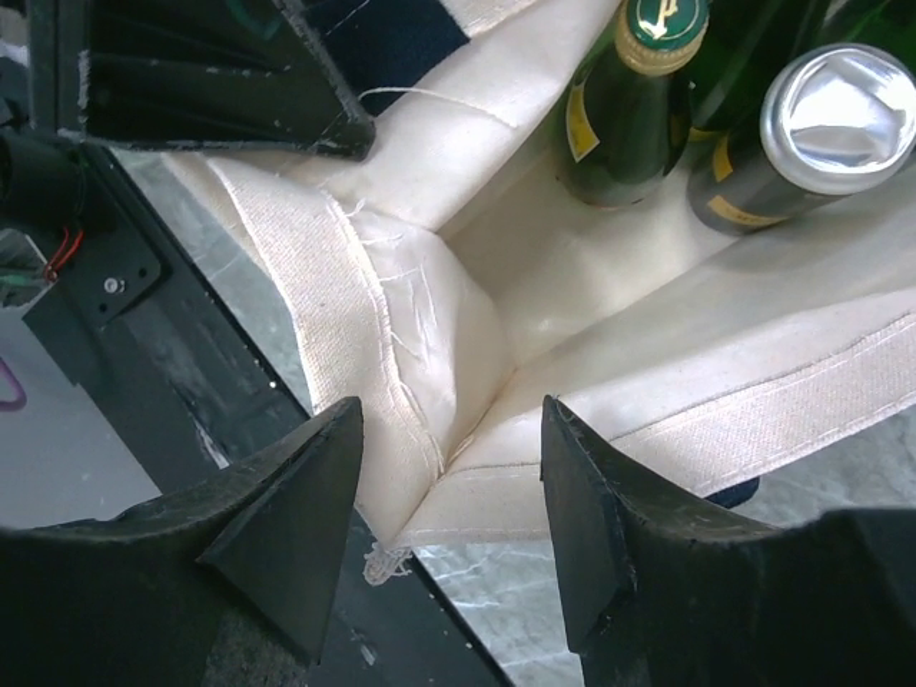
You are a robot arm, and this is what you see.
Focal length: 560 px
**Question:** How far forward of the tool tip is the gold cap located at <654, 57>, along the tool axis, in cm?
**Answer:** 10.4

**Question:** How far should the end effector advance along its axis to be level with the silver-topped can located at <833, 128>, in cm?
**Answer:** 11.3

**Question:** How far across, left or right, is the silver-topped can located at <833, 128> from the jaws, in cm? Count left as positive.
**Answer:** -14.0

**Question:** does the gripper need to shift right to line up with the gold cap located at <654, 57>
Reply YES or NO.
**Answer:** YES

